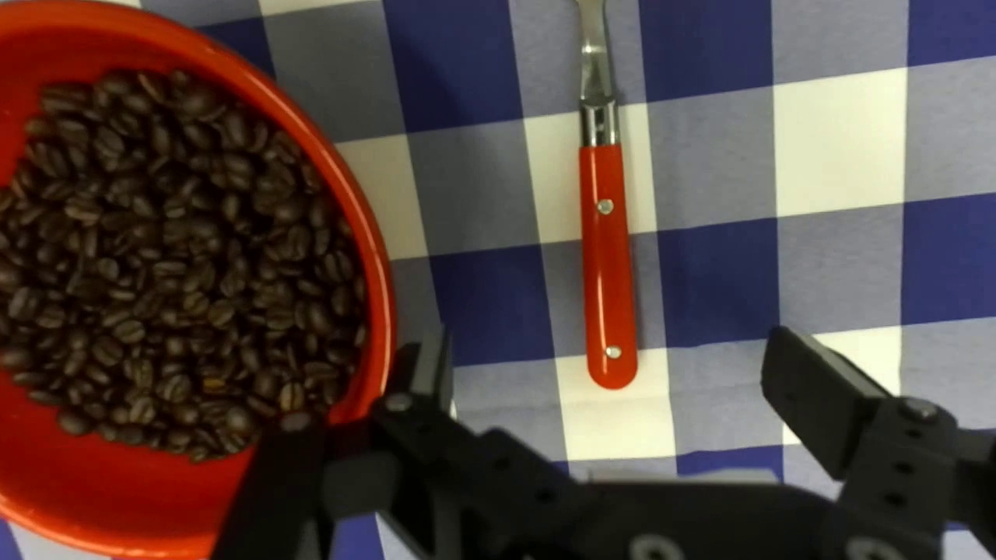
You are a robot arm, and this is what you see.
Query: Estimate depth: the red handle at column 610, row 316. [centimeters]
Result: approximately 19.9 centimeters
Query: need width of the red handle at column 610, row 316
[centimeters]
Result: approximately 1.6 centimeters
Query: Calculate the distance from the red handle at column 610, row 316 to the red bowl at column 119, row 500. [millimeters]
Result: approximately 179 millimeters
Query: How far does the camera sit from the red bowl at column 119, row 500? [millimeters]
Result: approximately 194 millimeters
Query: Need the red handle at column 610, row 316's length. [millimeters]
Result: approximately 86 millimeters
